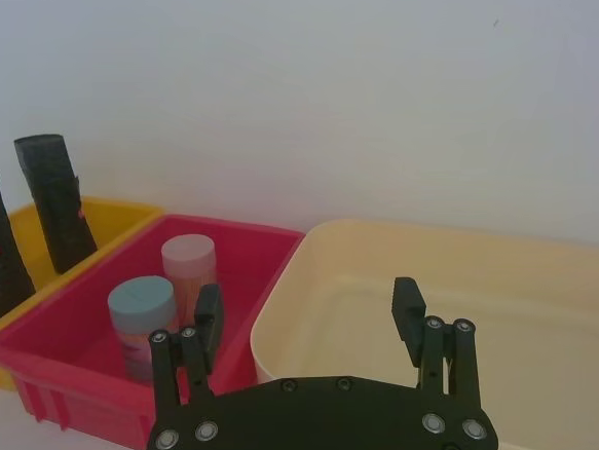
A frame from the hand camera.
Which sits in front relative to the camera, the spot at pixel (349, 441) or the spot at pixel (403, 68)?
the spot at pixel (349, 441)
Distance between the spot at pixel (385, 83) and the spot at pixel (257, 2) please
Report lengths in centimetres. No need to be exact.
15 cm
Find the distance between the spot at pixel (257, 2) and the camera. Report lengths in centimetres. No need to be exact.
40 cm
